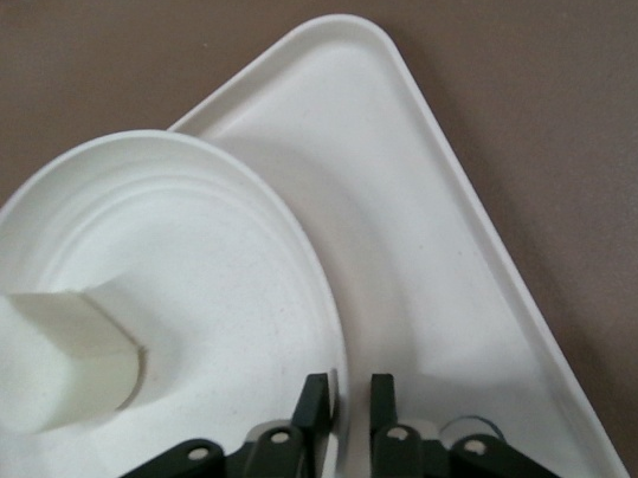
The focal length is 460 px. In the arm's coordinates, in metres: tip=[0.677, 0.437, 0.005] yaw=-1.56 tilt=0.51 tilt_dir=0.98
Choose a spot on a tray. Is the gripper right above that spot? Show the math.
Tray: at (327, 114)
Spot straight below the gripper: (351, 400)
Gap right in the image ≈ -0.007 m
Gap up in the image ≈ 0.108 m
Image right, in the arm's axes = (cos(yaw), sin(yaw)) = (cos(-1.56), sin(-1.56)) = (0.011, -1.000)
Image up, in the arm's axes = (-sin(yaw), cos(yaw)) = (1.000, 0.011)
Move = gap right · image right + gap up · image up = -0.007 · (0.011, -1.000) + 0.108 · (1.000, 0.011) = (0.108, 0.008) m
Target = tip + move = (0.677, 0.437) + (0.108, 0.008) = (0.785, 0.445) m
Length of the move = √(0.108² + 0.008²) = 0.108 m
Lined up (within 0.02 m)? 0.108 ≥ 0.02, so no
